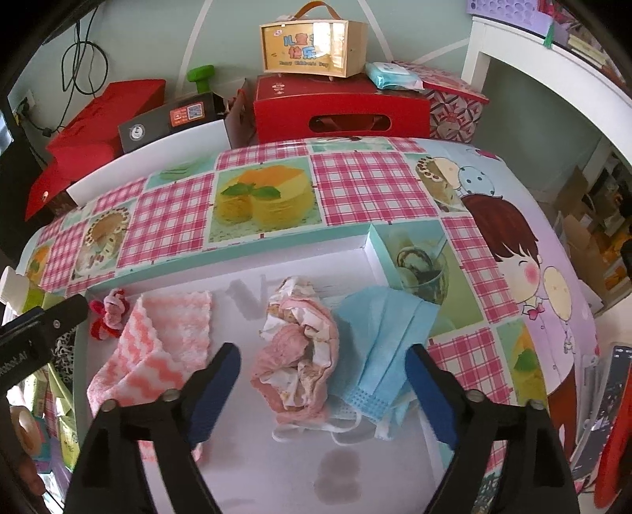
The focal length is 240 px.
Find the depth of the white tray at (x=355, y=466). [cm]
The white tray at (x=355, y=466) sits about 12.7 centimeters away.

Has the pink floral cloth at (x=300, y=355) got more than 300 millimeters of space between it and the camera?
no

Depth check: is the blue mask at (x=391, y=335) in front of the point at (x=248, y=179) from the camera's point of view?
yes

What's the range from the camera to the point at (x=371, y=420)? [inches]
Approximately 5.7 inches.

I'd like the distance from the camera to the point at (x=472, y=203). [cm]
Somewhere near 24.4 centimeters.

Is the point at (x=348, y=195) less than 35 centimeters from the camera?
yes

